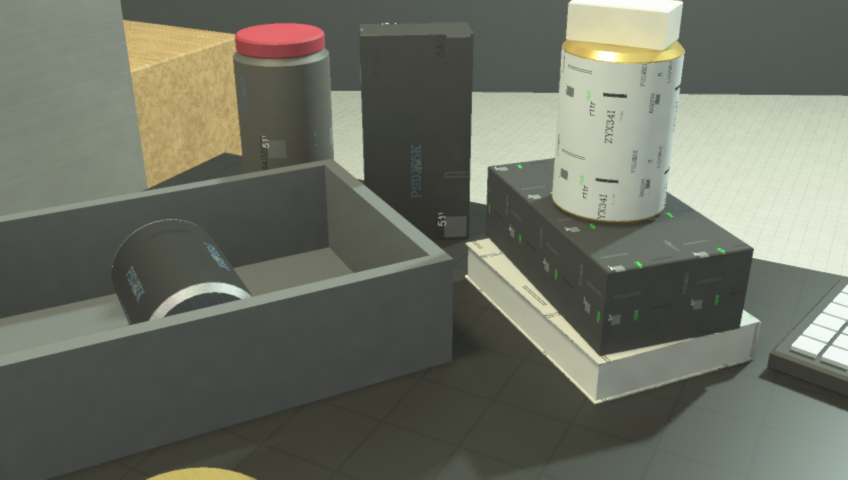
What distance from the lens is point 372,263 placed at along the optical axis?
0.64m

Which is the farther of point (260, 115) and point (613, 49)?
point (260, 115)

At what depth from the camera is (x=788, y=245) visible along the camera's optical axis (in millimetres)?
2261

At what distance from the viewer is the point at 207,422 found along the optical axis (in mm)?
509

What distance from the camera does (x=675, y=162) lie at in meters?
2.81

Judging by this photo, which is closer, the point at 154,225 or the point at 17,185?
the point at 154,225

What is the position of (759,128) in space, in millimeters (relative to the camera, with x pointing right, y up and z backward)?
(1182, 393, -3110)

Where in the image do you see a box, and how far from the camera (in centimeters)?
[419,122], 69.7 centimeters

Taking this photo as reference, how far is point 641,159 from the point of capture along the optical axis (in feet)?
1.77

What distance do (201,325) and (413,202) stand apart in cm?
27.9

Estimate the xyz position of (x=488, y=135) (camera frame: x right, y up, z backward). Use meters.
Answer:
(0.223, 0.361, -3.046)

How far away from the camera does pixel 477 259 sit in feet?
2.17

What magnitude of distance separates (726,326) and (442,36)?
296 millimetres

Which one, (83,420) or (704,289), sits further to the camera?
(704,289)

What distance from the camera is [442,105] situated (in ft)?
2.27

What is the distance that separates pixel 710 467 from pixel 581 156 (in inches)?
7.75

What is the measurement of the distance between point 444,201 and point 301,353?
0.25 metres

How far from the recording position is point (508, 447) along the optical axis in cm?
49.9
